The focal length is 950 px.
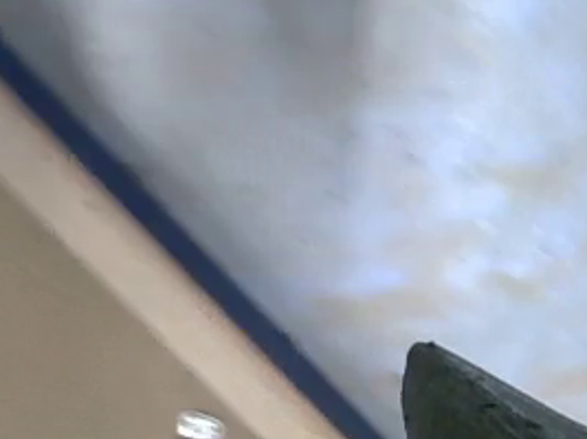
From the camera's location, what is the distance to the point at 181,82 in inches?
8.01

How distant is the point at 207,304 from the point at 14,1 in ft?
0.273

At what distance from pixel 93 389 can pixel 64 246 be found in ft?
0.135

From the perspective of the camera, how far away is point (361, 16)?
0.199m

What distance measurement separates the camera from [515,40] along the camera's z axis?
0.667ft

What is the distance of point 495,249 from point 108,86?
0.309ft

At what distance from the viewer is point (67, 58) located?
199mm

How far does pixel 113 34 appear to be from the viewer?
19.8cm

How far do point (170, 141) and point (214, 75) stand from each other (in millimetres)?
18

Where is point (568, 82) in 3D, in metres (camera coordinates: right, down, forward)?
(0.055, -0.028, 0.208)

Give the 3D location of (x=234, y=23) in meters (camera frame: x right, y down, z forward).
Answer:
(-0.013, -0.041, 0.198)

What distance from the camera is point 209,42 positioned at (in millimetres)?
200

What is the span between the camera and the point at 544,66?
206 millimetres

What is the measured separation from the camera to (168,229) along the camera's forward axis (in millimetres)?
218

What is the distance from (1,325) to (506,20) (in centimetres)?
13.5

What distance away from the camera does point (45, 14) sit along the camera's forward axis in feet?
0.640

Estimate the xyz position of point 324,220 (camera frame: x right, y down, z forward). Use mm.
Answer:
(6, 0, 219)
